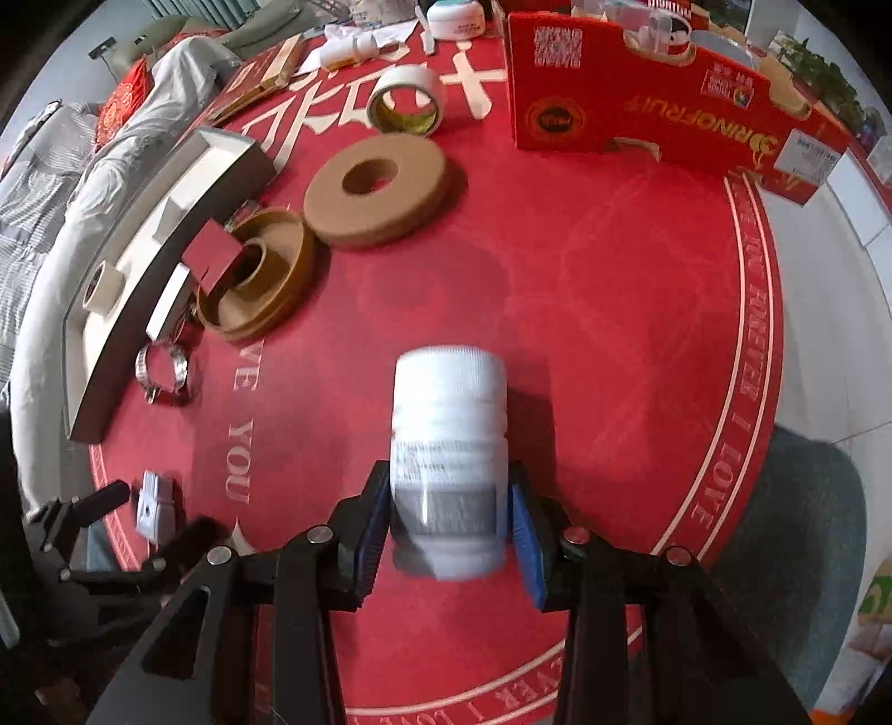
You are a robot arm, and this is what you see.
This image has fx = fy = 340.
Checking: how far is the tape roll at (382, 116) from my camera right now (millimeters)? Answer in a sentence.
The range from the camera to the tape roll at (382, 116) is 170 millimeters.
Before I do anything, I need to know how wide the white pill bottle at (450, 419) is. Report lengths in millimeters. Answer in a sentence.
In reality, the white pill bottle at (450, 419) is 35 millimeters wide.
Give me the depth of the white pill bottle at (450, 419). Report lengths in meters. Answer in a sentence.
The white pill bottle at (450, 419) appears at a camera distance of 0.099 meters.
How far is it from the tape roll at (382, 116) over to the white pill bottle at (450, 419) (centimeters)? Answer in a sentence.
Measured in 3D, the distance from the tape roll at (382, 116) to the white pill bottle at (450, 419) is 19.8 centimeters.
